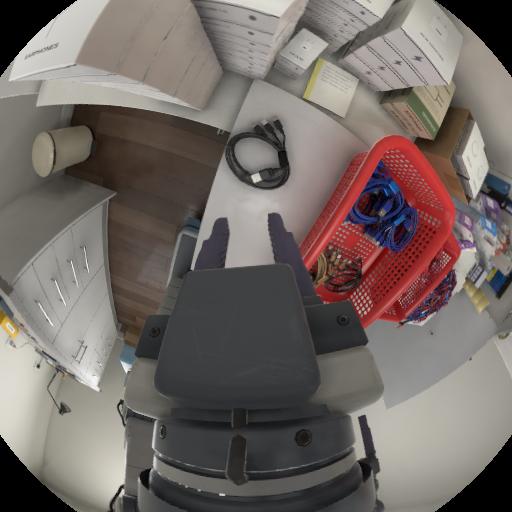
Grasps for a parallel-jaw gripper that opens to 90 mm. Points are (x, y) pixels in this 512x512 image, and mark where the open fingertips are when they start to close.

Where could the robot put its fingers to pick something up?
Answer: [[235, 185], [261, 158]]

